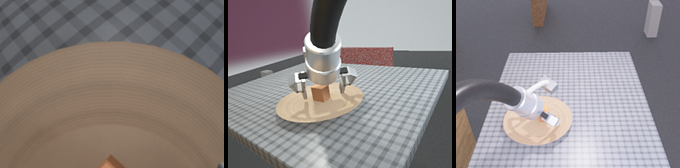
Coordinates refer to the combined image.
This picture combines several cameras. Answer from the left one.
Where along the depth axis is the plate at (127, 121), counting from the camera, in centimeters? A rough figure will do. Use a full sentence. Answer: Along the camera's viewing axis, the plate at (127, 121) is 11 centimeters out.
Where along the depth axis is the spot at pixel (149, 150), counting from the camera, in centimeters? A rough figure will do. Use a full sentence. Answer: Along the camera's viewing axis, the spot at pixel (149, 150) is 11 centimeters out.
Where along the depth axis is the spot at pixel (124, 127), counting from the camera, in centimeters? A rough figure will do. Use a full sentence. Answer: Along the camera's viewing axis, the spot at pixel (124, 127) is 11 centimeters out.
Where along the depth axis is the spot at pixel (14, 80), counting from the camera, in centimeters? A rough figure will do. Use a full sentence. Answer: Along the camera's viewing axis, the spot at pixel (14, 80) is 11 centimeters out.
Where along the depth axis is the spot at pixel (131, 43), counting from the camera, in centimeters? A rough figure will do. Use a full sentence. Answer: Along the camera's viewing axis, the spot at pixel (131, 43) is 12 centimeters out.
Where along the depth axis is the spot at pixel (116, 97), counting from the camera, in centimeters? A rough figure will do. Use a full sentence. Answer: Along the camera's viewing axis, the spot at pixel (116, 97) is 12 centimeters out.
